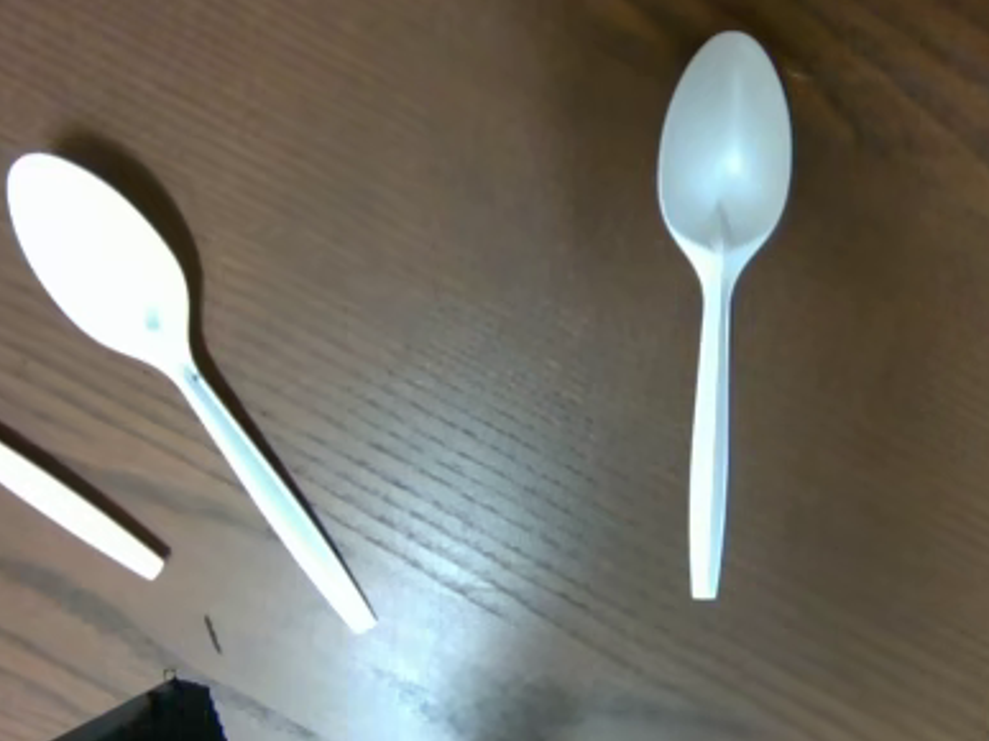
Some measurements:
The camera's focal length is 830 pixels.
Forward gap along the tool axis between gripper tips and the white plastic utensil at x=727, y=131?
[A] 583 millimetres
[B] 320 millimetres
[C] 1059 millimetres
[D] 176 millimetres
D
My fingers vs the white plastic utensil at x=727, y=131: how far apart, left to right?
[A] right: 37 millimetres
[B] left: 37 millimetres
A
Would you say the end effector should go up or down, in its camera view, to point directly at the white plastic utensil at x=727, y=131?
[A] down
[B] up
B
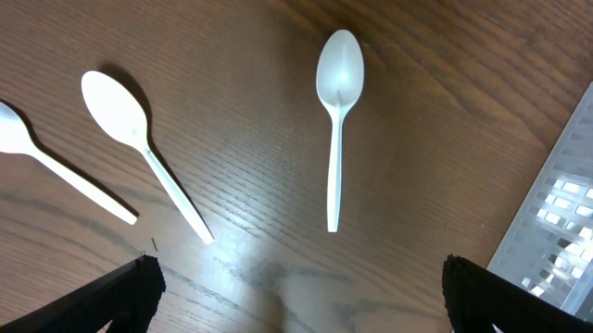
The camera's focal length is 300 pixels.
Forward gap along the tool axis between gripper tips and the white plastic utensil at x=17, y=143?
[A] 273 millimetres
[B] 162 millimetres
B
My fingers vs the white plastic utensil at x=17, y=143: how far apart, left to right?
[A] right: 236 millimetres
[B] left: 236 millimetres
B
